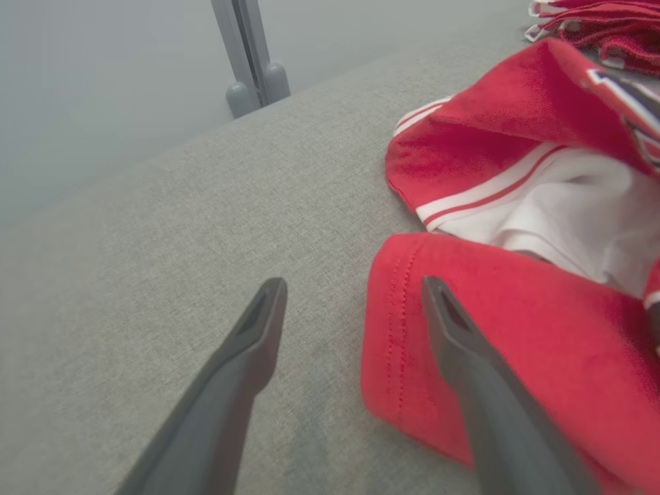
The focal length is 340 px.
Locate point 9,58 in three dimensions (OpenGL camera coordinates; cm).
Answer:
(-34.5, 20.3, -36.8)

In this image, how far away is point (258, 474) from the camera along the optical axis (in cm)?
13.8

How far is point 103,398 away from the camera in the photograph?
0.166 metres

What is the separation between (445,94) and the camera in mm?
269

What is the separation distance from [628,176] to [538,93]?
52 millimetres

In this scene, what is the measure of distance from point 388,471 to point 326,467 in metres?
0.025

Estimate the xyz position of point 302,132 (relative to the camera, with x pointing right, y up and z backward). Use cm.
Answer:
(-2.1, 9.1, -27.0)

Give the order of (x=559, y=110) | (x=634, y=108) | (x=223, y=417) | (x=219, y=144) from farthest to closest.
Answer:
(x=219, y=144) → (x=559, y=110) → (x=634, y=108) → (x=223, y=417)

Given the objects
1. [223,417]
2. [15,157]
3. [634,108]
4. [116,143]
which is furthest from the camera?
[116,143]

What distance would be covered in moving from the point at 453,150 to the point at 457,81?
0.139 meters

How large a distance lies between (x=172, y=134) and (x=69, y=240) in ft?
1.154

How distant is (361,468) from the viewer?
13.4 cm

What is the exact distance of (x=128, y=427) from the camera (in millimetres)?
156

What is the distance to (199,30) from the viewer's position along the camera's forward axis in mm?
468

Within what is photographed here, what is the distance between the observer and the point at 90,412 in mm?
163

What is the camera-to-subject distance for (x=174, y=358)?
0.171 meters

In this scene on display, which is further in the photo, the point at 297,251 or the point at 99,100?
the point at 99,100

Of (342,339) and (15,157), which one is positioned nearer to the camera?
(342,339)

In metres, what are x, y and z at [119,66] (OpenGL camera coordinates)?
(-0.266, 0.230, -0.439)

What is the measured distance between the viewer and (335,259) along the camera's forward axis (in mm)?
189

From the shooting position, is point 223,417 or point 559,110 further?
point 559,110

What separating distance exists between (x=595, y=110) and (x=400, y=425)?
5.62 inches

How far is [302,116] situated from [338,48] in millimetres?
430
